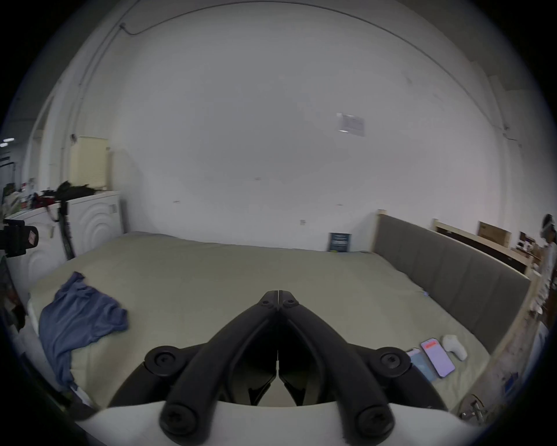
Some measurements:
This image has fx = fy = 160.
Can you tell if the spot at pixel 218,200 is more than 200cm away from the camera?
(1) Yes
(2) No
2
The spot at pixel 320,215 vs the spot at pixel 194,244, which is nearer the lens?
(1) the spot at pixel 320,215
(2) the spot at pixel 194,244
2
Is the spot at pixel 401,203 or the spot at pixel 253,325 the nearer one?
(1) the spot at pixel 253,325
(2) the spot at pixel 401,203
1
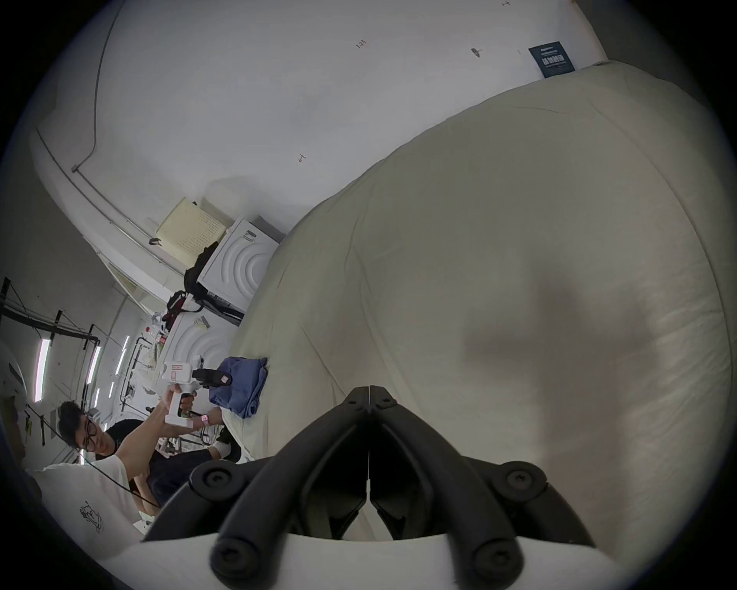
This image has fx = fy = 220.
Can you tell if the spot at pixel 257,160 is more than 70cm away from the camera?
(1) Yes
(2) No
1
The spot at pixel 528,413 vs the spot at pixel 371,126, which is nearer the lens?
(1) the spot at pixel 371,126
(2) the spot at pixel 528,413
2
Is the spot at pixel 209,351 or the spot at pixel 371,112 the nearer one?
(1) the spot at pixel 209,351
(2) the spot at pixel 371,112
2
